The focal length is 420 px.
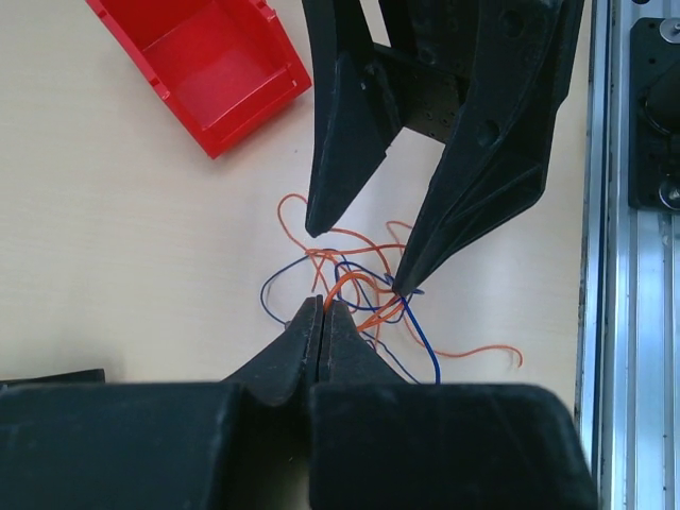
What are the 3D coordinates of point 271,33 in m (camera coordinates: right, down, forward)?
(-0.063, -0.199, 0.360)

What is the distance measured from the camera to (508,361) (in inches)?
14.01

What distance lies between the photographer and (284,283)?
380mm

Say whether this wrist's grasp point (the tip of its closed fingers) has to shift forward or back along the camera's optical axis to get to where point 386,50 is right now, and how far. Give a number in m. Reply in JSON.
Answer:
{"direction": "forward", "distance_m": 0.030}

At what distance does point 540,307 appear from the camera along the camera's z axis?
1.194ft

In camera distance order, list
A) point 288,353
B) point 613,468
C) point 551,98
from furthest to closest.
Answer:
point 613,468 → point 551,98 → point 288,353

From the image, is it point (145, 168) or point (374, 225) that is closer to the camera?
point (374, 225)

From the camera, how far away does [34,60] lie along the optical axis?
1.465 feet

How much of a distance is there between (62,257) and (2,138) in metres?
0.153

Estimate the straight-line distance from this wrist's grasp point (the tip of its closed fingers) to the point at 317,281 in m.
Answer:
0.230

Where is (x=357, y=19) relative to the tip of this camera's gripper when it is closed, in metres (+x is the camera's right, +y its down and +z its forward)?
(0.012, -0.111, 0.013)

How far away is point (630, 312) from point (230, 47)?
0.465 metres

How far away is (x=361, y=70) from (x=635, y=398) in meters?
0.351

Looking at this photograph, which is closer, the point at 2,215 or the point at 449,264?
the point at 449,264

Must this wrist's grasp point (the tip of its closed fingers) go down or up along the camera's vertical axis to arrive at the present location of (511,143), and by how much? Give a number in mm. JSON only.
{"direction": "up", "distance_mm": 62}

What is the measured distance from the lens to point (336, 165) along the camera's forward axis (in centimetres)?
19.3

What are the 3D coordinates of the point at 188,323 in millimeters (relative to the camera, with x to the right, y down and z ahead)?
(-140, 57, 377)

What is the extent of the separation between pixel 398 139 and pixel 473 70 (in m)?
0.284

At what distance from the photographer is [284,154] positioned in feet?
1.334

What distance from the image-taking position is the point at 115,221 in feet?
1.318

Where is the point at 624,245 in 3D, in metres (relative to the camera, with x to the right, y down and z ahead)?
(0.254, -0.013, 0.372)

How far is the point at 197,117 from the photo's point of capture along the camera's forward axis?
0.419 m

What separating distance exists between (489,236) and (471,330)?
8.8 cm

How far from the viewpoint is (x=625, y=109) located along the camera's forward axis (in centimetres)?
39.3

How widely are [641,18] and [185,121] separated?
451 millimetres

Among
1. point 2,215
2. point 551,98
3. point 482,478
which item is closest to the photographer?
point 482,478

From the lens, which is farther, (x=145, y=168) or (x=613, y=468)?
(x=145, y=168)
